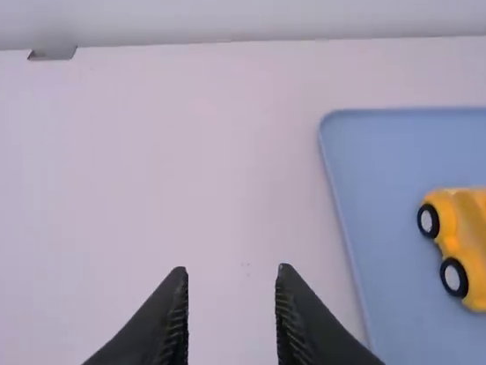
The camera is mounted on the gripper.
**How far does the hand have to reach forward to get level with the yellow car near <468, 221>? Answer in centimeters. Tell me briefly.**
14.0 cm more.

**Would you say the blue tray near <386, 157> is less than 58 cm from the gripper's fingertips? (yes/no)**
Yes

**What lateral offset separates the yellow car near <468, 221> from the gripper's fingertips? Answer in centimeters. Answer in a sentence.**
It's 17.6 cm to the right.

